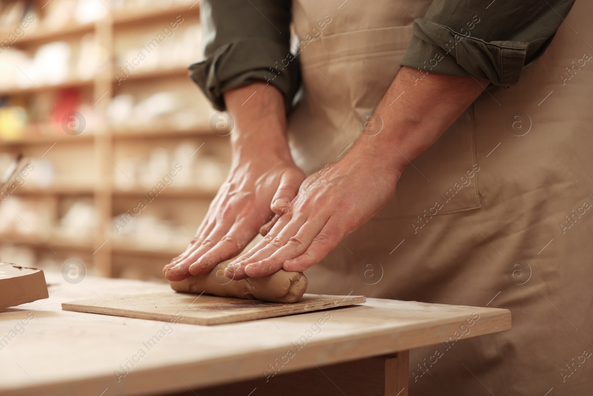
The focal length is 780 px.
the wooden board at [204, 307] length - 0.303 m
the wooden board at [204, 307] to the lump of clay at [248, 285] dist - 0.065 m
